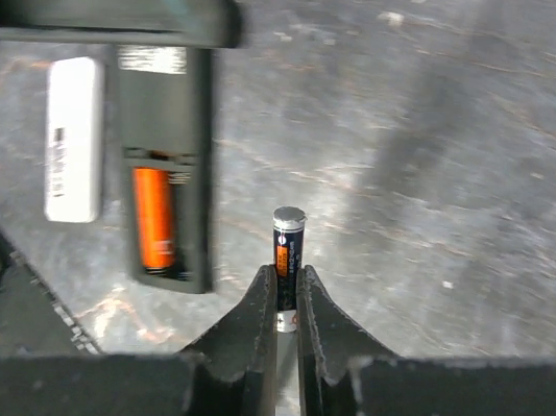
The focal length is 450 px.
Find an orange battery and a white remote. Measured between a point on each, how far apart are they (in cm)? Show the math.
Orange battery: at (152, 185), depth ≈ 16.5 cm
White remote: at (75, 91), depth ≈ 35.4 cm
Offset in the image plane ≈ 15.0 cm
Depth offset = 35.4 - 16.5 = 18.9 cm
Distance = √(offset in the image plane² + depth offset²) = √(15.0² + 18.9²) = 24.1 cm
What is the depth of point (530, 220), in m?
0.240
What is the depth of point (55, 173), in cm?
36.1
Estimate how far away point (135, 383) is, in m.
0.033
